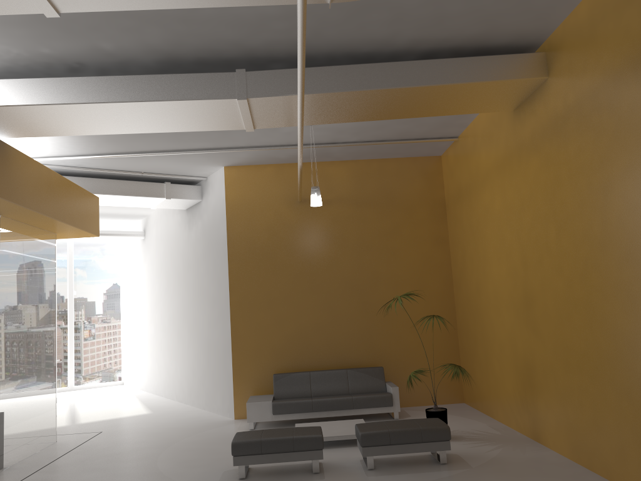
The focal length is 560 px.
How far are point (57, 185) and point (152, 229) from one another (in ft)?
19.8

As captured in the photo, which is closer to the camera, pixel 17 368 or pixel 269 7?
pixel 269 7

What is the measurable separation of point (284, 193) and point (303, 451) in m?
5.19

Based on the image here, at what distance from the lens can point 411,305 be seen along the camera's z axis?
9.99 meters

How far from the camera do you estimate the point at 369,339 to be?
32.4ft

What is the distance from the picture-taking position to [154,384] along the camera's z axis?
13.6m

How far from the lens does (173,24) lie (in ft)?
17.1

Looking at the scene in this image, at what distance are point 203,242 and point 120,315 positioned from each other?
7026 millimetres

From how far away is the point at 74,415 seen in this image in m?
11.2

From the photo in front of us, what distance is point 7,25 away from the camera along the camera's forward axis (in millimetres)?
5043

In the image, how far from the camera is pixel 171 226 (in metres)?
12.8

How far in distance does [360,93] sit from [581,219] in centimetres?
259

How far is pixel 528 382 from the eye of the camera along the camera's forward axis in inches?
275

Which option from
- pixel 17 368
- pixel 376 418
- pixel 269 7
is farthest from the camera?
pixel 376 418

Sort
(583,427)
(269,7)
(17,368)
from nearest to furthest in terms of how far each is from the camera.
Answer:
(269,7), (583,427), (17,368)

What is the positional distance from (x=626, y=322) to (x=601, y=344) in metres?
0.50

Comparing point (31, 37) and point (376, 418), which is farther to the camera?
point (376, 418)

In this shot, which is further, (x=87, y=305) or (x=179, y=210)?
(x=87, y=305)

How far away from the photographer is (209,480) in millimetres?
6085

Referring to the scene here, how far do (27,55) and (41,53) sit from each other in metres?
0.15

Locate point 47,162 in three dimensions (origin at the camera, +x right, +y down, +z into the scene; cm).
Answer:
(-455, -130, 926)

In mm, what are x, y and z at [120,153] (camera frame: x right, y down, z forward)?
(-3254, -1411, 9032)

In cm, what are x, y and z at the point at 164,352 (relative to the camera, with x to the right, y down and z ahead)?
(-367, 262, 1304)
